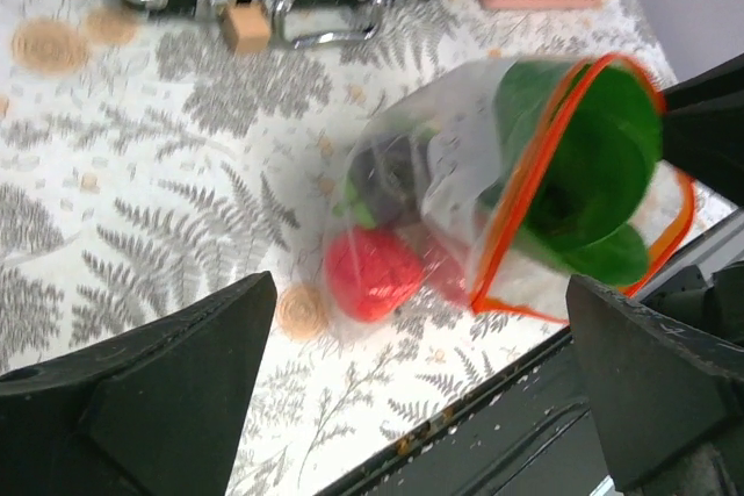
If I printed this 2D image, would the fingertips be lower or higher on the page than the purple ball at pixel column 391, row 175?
Lower
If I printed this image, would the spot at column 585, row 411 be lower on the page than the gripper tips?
Yes
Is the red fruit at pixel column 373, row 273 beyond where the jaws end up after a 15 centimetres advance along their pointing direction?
No
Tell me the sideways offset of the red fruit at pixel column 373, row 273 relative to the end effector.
Left by 3.3 centimetres
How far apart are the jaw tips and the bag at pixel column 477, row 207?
Approx. 8.3 centimetres
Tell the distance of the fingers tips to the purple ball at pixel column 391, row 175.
Approx. 15.6 centimetres
